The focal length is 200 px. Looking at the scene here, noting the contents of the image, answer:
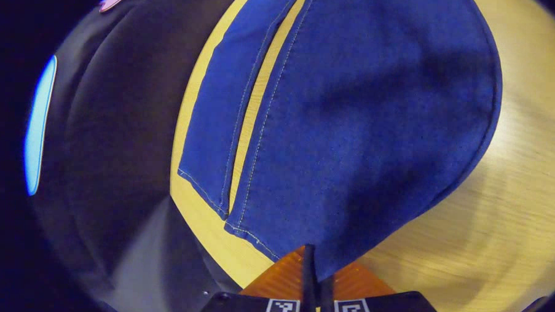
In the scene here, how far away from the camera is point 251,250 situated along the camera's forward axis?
201 mm

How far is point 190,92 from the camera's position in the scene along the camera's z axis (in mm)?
379

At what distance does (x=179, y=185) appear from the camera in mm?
391

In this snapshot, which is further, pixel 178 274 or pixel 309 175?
pixel 178 274

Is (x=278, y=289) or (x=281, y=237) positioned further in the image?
(x=281, y=237)

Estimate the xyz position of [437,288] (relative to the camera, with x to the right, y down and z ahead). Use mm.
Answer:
(98, 103, 67)

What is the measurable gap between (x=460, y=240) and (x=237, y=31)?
1.273 feet

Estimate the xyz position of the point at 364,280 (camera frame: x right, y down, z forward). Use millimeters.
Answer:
(40, 73, 74)

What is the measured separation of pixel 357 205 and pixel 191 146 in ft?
0.962

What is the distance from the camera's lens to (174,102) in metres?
0.407

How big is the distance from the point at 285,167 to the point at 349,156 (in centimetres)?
5.7

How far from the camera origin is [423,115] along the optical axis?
0.084 metres

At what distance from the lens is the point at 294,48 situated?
162 mm

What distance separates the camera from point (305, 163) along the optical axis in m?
0.145

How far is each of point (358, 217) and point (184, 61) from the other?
1.594 ft

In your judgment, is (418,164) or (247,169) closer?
(418,164)

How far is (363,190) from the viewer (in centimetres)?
11.1
